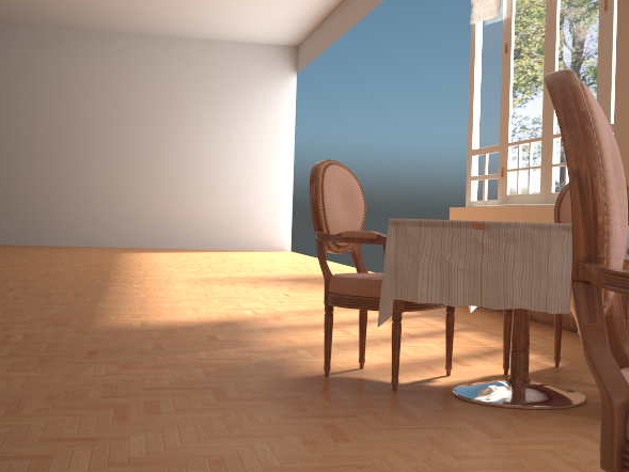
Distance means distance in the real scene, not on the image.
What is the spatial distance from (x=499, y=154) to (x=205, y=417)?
16.3 feet

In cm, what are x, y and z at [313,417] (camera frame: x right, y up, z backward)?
(0, -61, -322)

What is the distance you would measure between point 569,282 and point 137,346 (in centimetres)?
243

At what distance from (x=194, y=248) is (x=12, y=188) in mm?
3444

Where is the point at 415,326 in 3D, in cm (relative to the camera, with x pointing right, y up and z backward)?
(65, -57, -603)

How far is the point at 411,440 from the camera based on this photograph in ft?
9.52

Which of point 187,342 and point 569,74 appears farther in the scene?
point 187,342

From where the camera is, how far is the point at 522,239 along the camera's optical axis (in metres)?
3.25

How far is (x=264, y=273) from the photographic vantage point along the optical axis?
436 inches

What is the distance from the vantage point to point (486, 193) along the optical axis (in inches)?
311

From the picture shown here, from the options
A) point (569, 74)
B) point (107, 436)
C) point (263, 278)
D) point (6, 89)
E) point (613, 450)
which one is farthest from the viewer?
point (6, 89)

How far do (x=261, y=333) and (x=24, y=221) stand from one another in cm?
1313

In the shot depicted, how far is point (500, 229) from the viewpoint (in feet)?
10.8

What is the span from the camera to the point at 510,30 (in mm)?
7424

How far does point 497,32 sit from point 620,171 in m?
6.42

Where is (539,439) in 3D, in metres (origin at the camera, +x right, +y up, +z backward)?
(0.71, -0.64, -2.95)

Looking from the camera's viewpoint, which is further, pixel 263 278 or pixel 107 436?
pixel 263 278

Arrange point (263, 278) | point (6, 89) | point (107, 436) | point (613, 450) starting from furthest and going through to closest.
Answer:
1. point (6, 89)
2. point (263, 278)
3. point (107, 436)
4. point (613, 450)

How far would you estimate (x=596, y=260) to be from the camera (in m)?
1.38

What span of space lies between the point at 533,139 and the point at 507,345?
312cm

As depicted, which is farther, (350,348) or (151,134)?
(151,134)

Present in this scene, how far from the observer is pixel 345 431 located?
9.84ft

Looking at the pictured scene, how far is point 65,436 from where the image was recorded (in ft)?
9.44
